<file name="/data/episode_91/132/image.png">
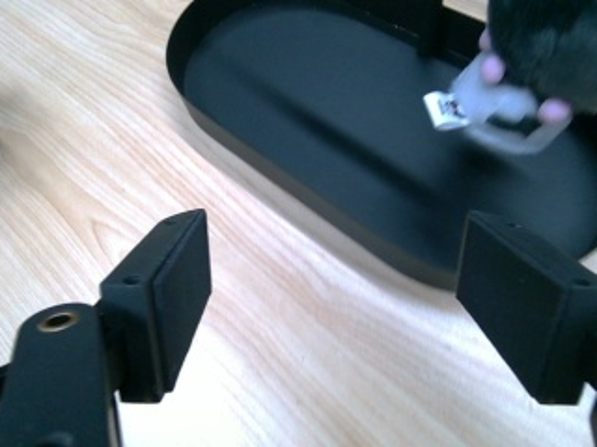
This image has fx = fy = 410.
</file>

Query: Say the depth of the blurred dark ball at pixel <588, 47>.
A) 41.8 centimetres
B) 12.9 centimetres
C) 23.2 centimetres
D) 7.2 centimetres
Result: B
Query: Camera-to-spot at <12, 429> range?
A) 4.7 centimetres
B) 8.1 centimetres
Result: A
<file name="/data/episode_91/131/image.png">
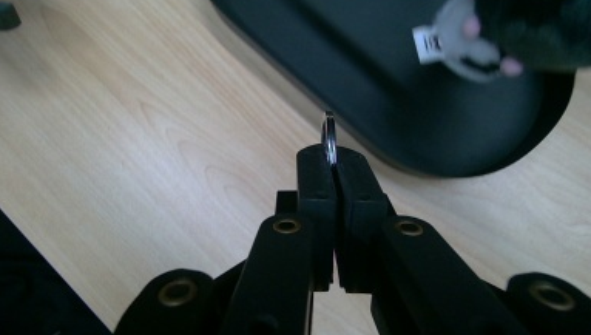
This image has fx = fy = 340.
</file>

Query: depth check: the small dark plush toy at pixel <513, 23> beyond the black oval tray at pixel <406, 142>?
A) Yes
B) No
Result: B
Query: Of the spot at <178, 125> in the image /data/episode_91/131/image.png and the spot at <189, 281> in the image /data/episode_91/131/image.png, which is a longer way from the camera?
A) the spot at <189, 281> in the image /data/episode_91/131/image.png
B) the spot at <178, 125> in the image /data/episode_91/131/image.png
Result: B
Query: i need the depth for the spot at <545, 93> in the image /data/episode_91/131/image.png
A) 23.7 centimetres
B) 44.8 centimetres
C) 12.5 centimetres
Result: A
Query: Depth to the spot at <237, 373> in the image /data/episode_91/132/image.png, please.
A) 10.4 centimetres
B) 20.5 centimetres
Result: B
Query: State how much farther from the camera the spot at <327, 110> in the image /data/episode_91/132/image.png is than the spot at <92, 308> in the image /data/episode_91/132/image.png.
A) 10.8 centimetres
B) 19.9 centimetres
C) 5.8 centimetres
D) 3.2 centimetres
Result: B
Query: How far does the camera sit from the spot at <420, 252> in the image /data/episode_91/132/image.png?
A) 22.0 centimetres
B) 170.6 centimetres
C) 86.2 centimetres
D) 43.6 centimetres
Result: A
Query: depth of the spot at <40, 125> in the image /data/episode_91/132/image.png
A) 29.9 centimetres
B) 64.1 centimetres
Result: A
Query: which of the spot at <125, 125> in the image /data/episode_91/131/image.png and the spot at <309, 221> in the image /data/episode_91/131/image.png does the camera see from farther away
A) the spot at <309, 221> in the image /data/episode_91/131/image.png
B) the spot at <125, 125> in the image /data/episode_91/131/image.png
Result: B
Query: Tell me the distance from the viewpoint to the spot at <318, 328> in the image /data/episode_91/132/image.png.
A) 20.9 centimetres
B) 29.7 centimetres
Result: A
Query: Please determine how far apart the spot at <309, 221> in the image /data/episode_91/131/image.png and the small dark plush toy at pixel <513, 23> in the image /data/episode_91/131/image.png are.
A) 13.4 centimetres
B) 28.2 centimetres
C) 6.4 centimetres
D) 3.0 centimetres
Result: A
